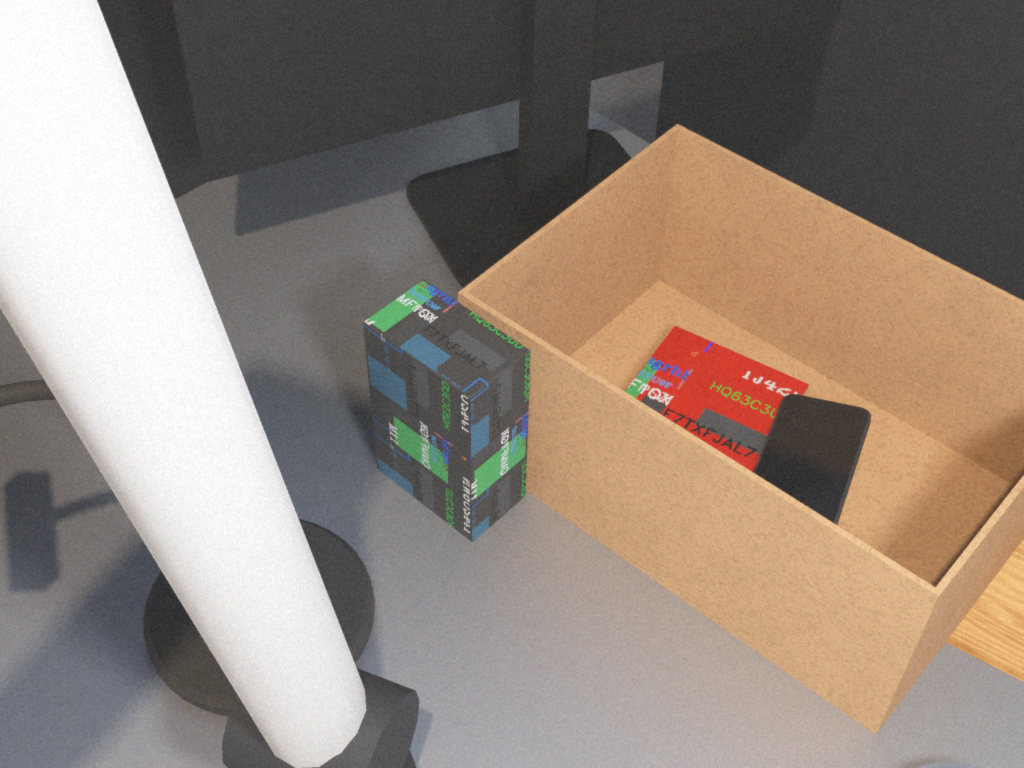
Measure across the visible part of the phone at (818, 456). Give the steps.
Physical span ≈ 7.1 cm
Edges: (766, 439), (855, 468)
Apparent span = √((855 − 766)² + (468 − 439)²) = 94 px
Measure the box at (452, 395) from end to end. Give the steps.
Physical span ≈ 18.9 cm
Edges: (442, 292), (466, 537)
Apparent span = √((466 − 442)² + (537 − 292)²) = 246 px
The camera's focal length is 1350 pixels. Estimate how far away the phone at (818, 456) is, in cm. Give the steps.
Distance = focal length × physical span ÷ apparent span = 1350 × 7.1 ÷ 94 = 102.0 cm
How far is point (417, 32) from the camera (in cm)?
106.1
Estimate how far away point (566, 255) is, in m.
1.038
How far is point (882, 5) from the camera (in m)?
1.489
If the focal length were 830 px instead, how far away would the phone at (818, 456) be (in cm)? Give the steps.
Distance = focal length × physical span ÷ apparent span = 830 × 7.1 ÷ 94 = 62.7 cm
